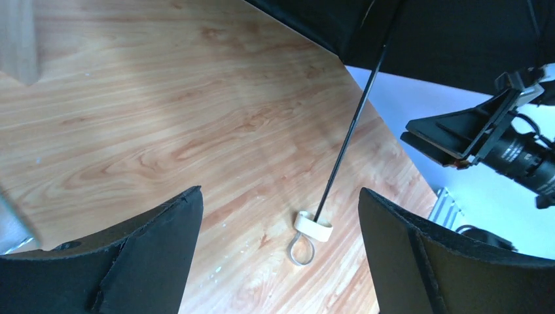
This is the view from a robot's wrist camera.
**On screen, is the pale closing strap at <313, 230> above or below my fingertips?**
Below.

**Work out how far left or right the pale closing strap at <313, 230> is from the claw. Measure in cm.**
4.6 cm right.

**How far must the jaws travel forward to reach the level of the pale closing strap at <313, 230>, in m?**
0.100 m.

